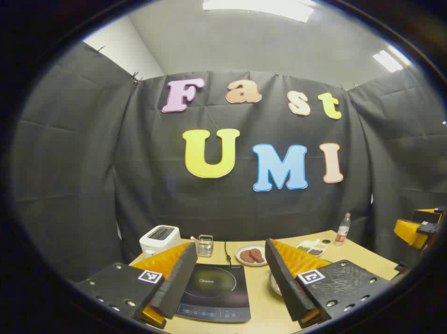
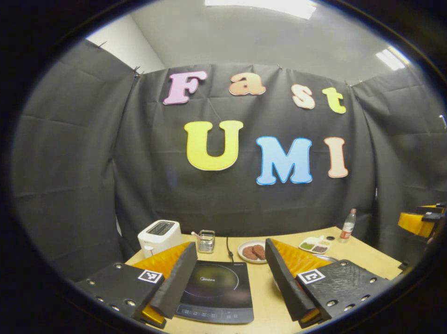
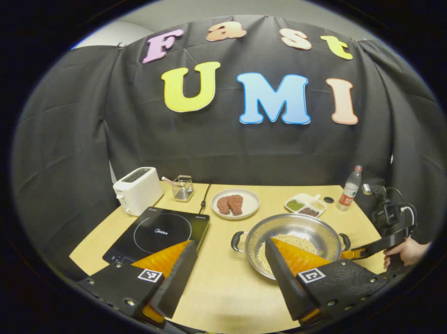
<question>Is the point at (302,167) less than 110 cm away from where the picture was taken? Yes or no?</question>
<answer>yes</answer>
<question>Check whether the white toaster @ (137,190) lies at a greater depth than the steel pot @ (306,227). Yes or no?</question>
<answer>yes</answer>
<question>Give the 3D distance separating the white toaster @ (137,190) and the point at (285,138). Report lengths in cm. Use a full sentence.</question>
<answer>The white toaster @ (137,190) and the point at (285,138) are 74 cm apart.</answer>
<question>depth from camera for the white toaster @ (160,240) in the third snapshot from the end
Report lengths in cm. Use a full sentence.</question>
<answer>The white toaster @ (160,240) in the third snapshot from the end is at a depth of 50 cm.</answer>
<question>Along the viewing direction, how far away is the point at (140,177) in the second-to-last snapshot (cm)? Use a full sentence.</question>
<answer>The estimated depth of the point at (140,177) in the second-to-last snapshot from the camera is 81 cm.</answer>
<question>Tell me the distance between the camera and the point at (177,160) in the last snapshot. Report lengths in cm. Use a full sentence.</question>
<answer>The z-distance from the camera to the point at (177,160) in the last snapshot is 85 cm.</answer>
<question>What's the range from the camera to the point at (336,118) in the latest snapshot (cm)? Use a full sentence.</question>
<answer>The distance between the camera and the point at (336,118) in the latest snapshot comes out to 59 cm.</answer>
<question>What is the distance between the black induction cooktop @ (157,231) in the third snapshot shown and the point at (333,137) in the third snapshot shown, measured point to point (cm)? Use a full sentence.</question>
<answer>As the crow flies, the black induction cooktop @ (157,231) in the third snapshot shown to the point at (333,137) in the third snapshot shown is 95 cm.</answer>
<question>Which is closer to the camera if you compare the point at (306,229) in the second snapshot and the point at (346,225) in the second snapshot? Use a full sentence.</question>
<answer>Weighing the point at (306,229) in the second snapshot against the point at (346,225) in the second snapshot for camera distance, the nearer is the point at (346,225) in the second snapshot.</answer>
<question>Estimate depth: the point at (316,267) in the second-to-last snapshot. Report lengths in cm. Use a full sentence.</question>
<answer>In camera coordinates, the point at (316,267) in the second-to-last snapshot has a depth of 7 cm.</answer>
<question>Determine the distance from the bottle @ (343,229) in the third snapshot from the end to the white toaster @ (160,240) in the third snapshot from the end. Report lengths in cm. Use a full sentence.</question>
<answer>In the real scene, the bottle @ (343,229) in the third snapshot from the end and the white toaster @ (160,240) in the third snapshot from the end are separated by 93 cm, point to point.</answer>
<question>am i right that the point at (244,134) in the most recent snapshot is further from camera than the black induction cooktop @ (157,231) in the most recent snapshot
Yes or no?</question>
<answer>yes</answer>
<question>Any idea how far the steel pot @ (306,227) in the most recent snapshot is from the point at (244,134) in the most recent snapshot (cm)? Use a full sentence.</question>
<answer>In the real scene, the steel pot @ (306,227) in the most recent snapshot and the point at (244,134) in the most recent snapshot are separated by 56 cm, point to point.</answer>
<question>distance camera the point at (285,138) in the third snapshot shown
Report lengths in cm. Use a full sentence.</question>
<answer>The distance between the lens and the point at (285,138) in the third snapshot shown is 69 cm.</answer>
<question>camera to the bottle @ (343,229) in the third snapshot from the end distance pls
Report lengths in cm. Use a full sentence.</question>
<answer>The distance between the lens and the bottle @ (343,229) in the third snapshot from the end is 55 cm.</answer>
